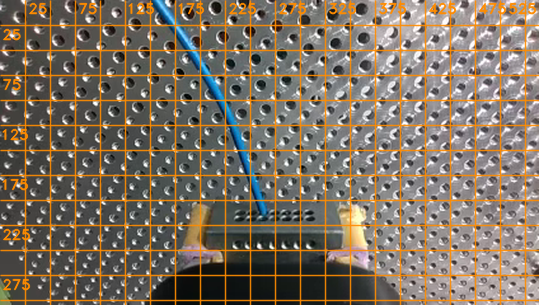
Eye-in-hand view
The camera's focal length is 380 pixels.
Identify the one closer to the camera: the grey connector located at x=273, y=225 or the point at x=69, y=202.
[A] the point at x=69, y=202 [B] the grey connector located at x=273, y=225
[B]
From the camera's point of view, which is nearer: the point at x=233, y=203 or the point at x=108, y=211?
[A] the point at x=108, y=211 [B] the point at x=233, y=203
[B]
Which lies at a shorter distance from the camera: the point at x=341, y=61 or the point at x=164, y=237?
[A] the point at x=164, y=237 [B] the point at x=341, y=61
[B]
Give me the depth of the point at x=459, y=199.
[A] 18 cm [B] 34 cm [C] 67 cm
[B]
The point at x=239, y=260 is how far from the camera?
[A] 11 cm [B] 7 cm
[A]
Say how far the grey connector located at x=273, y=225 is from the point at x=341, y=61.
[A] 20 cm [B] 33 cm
[A]
